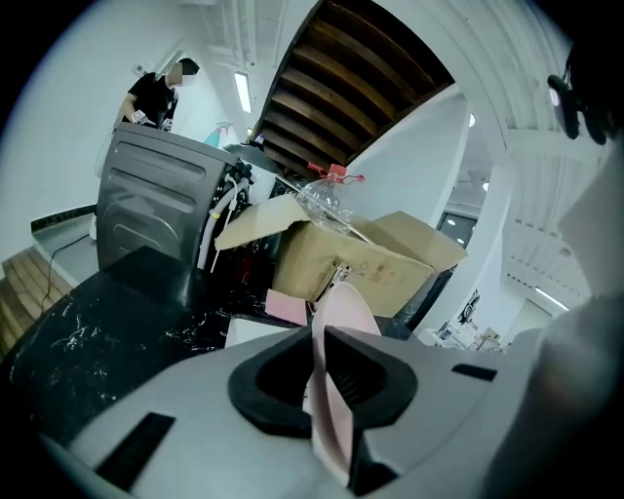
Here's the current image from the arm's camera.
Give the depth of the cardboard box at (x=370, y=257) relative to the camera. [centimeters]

41.4 cm

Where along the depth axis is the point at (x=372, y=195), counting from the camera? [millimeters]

1340 mm

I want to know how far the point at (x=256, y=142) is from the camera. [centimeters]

96.5 cm

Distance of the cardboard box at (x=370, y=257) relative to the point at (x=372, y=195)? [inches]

46.0 in

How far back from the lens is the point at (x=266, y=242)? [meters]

1.341 m

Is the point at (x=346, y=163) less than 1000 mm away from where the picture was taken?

nope

